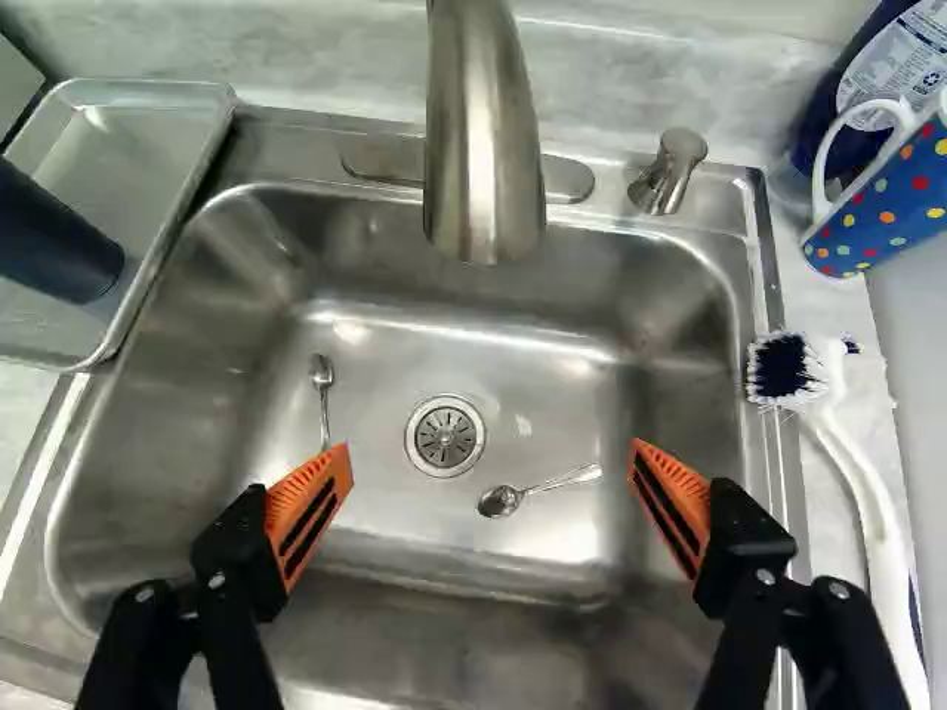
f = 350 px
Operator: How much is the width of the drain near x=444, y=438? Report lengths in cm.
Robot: around 11.4 cm
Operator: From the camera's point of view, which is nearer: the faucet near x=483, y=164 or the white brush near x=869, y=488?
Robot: the faucet
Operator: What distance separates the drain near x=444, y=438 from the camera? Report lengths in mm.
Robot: around 509 mm
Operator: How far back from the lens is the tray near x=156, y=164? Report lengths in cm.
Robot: around 36.5 cm
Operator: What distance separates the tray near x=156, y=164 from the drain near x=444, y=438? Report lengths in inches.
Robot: around 17.8 in
